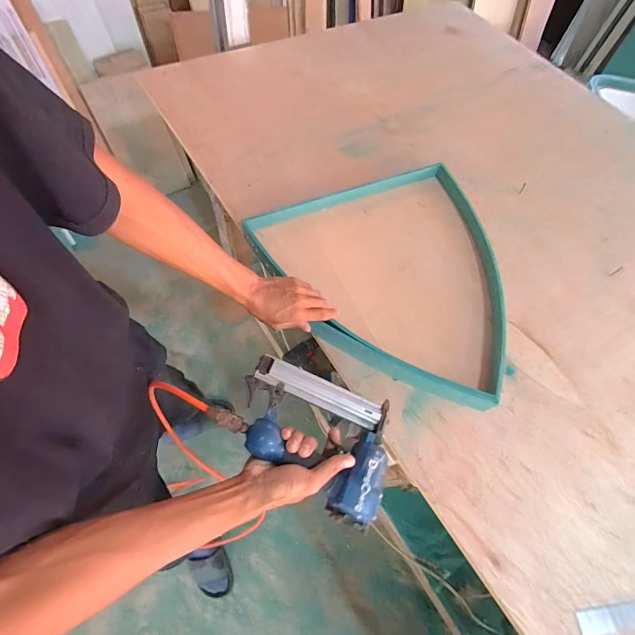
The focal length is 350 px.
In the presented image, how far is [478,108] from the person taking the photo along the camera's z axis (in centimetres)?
98.0

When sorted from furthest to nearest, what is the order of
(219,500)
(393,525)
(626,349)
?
(393,525) → (626,349) → (219,500)

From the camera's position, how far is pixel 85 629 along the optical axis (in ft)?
3.317

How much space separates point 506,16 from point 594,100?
1.534 meters

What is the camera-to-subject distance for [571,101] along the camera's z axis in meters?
1.029

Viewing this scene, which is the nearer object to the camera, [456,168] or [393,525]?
[456,168]

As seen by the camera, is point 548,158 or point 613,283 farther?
point 548,158

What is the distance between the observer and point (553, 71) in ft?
3.572

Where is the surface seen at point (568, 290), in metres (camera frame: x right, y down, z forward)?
(0.512, -0.055, 0.722)

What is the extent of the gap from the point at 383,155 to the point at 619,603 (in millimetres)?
918

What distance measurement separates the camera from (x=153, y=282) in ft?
5.261

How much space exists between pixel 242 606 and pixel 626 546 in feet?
3.359

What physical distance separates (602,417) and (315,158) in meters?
0.789

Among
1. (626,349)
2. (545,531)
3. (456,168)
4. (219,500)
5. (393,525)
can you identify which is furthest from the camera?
(393,525)

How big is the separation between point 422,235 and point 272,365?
442 mm

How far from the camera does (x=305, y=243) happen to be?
28.20 inches

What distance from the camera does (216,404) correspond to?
1.358m

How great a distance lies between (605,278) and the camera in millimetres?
750

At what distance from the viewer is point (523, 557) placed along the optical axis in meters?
0.504

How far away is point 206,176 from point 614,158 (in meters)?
1.074

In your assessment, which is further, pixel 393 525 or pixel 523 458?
pixel 393 525

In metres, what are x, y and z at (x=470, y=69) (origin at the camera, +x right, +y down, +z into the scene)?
(0.448, -0.728, 1.039)

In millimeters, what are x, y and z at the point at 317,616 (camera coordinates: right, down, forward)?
(1, 904, 1072)
